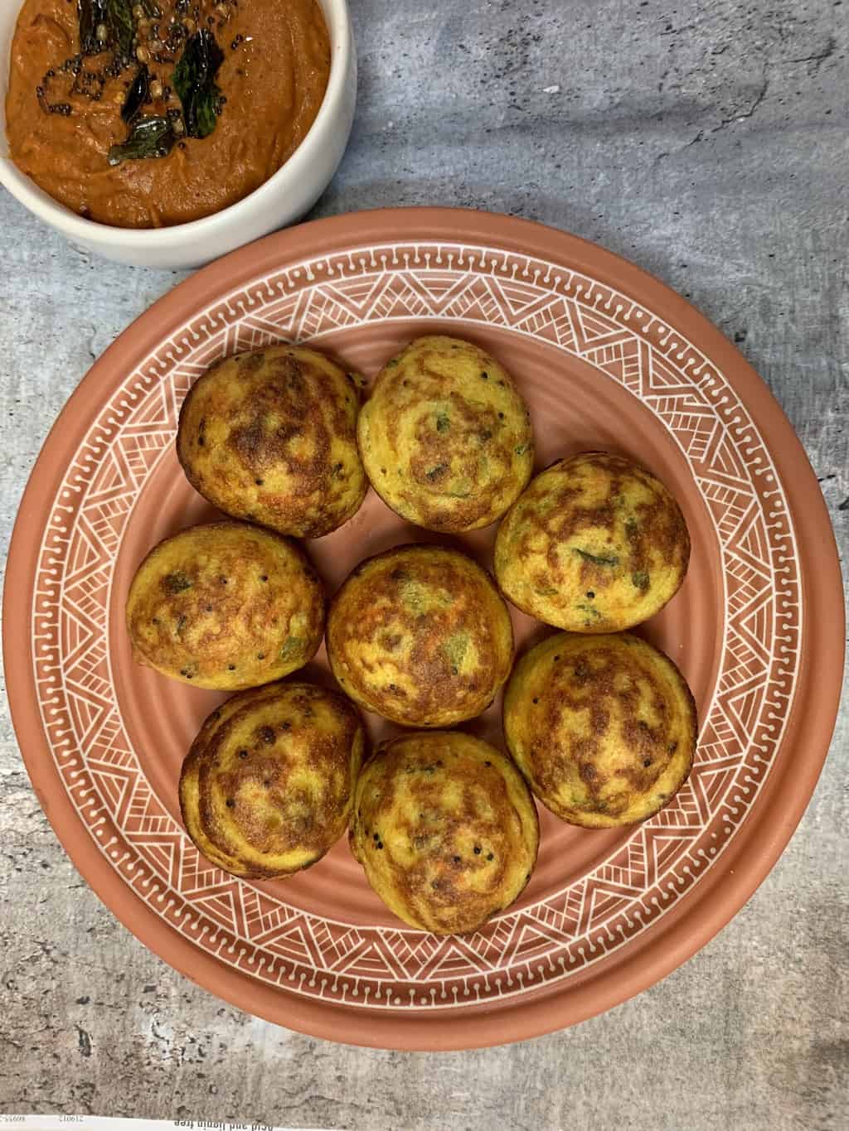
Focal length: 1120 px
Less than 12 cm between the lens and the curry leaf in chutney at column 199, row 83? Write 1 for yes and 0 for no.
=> 0
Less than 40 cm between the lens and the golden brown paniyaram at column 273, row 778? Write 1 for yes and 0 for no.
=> 1
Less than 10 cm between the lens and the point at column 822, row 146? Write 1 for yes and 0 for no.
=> 0
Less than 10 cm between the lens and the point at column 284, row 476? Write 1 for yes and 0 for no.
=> 0
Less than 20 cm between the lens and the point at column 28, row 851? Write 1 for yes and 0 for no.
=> 0
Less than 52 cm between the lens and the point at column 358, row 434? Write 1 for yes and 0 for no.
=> 1
